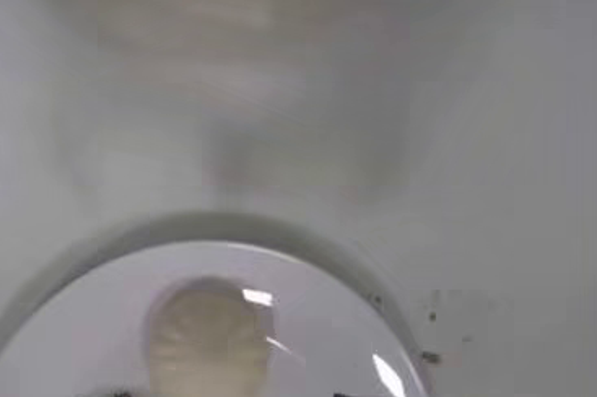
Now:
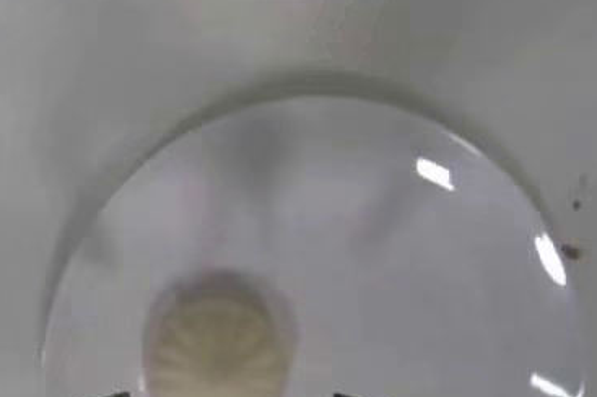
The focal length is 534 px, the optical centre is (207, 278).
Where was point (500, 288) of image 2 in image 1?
[371, 394]
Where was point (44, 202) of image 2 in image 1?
out of view
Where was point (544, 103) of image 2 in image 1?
[397, 232]
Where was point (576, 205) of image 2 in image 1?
[432, 317]
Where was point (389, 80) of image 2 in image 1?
[263, 219]
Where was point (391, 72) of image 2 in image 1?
[264, 212]
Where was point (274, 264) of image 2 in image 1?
[168, 382]
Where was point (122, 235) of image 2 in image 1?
[29, 364]
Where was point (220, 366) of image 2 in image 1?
out of view
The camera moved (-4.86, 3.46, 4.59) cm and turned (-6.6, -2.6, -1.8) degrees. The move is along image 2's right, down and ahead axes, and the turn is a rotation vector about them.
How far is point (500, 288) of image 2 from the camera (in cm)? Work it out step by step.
Same point in image 1: (371, 394)
Lens distortion: small
Corrected for the turn = (371, 394) rotated by (6.6, 2.6, 1.8) degrees = (392, 338)
Disparity in x = 392 - 500 = -108 px
Pixels from centre = 392 - 207 = 185 px
Depth = (focal length × move right - pixels from centre × move ahead) / disparity = (534 × (-4.86) - 185 × 4.59) / (-108) = (-2595.24 - 849.15) / (-108) = -3444.39 / (-108) = 31.9 cm
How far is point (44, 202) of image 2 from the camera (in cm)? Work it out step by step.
Same point in image 1: out of view, so can't triangulate
Depth by eye ≈ 29.7 cm
